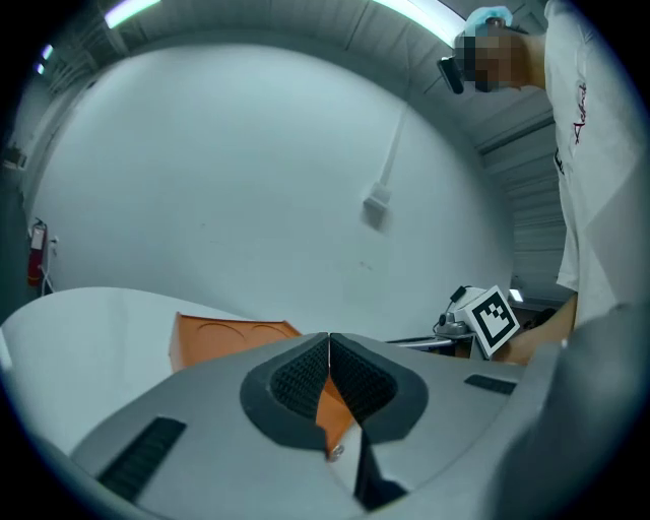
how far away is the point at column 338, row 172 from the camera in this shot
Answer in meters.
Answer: around 0.55 m
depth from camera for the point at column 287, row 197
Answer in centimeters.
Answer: around 50 cm
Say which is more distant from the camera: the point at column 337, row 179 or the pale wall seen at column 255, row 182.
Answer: the point at column 337, row 179
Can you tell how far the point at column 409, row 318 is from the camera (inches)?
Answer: around 25 in
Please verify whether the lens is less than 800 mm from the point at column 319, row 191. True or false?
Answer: true
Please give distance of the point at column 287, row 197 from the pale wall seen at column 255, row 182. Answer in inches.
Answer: around 5 in
